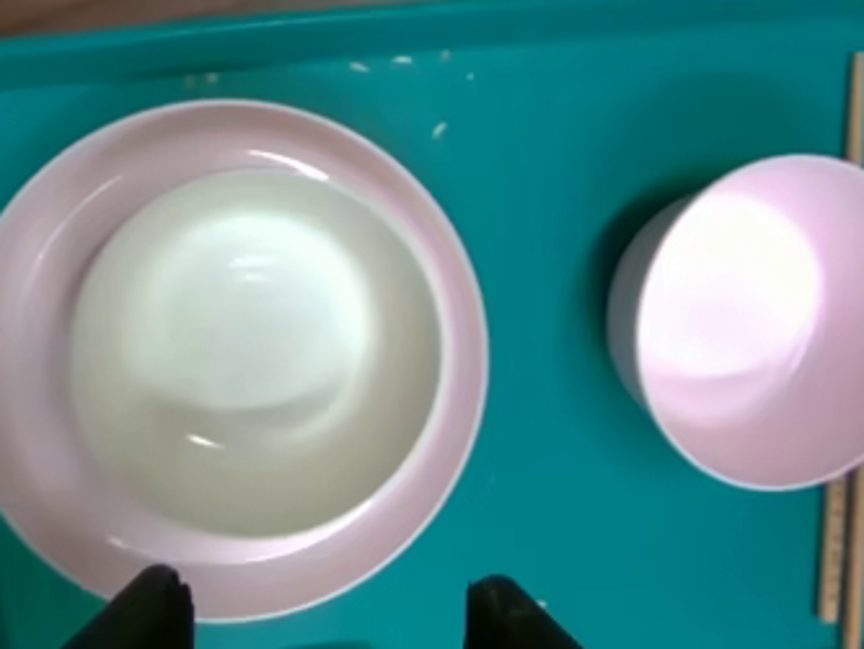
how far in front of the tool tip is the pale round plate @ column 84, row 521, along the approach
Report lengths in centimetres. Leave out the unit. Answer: 16.7
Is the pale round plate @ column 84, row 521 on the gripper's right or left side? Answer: left
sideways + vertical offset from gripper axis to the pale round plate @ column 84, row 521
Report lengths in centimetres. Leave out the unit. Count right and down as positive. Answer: (-8.8, 12.8)
